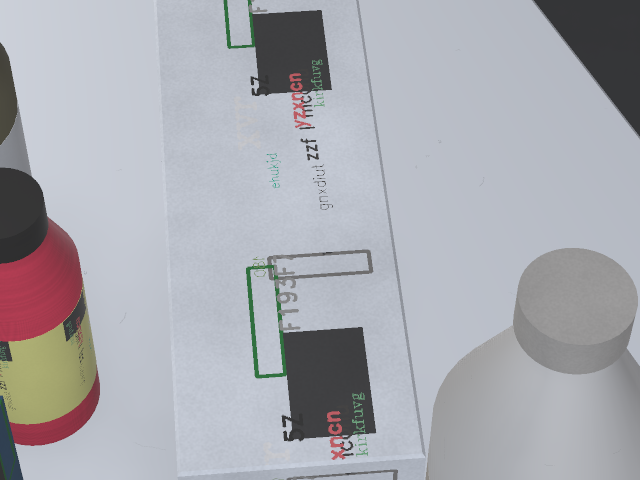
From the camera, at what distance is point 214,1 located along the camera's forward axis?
512mm

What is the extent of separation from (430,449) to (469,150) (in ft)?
0.864

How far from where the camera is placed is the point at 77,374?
0.644 metres

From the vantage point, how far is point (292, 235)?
0.461m

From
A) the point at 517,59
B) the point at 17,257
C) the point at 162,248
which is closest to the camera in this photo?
the point at 17,257

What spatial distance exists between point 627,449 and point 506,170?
0.922 ft

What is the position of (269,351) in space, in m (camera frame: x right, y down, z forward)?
(-0.012, 0.027, 0.439)

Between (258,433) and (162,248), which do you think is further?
(162,248)

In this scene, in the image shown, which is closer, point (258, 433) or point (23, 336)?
point (258, 433)

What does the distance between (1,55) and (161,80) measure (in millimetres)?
134

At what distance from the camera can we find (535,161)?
0.748 meters

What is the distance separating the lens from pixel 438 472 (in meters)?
0.500

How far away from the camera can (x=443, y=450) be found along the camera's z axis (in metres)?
0.493

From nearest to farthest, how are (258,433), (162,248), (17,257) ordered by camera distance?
(258,433)
(17,257)
(162,248)

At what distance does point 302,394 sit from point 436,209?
1.012 ft

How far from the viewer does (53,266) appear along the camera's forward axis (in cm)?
60.2

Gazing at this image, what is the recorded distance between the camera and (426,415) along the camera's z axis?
2.205ft

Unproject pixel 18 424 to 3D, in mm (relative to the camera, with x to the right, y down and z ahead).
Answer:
(-109, 66, 652)

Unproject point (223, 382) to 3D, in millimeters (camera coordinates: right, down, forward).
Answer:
(-23, 34, 434)

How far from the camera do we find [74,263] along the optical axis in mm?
613

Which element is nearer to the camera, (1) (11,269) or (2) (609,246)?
(1) (11,269)

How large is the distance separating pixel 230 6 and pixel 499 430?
14.1cm

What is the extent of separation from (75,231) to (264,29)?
0.787ft
